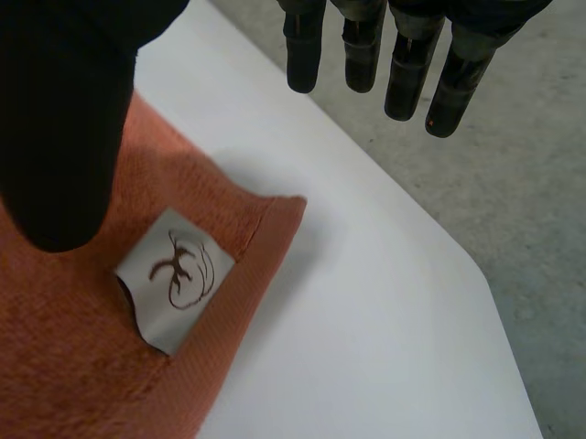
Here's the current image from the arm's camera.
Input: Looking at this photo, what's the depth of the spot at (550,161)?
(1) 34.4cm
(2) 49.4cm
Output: (2)
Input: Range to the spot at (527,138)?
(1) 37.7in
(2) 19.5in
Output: (2)
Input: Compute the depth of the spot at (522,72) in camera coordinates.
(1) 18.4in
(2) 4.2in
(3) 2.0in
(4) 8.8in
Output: (1)
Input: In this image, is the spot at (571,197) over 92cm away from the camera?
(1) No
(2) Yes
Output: (1)
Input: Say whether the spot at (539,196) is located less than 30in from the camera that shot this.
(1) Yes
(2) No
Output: (1)
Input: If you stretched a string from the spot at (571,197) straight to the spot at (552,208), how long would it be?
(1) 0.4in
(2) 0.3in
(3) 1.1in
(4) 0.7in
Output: (3)
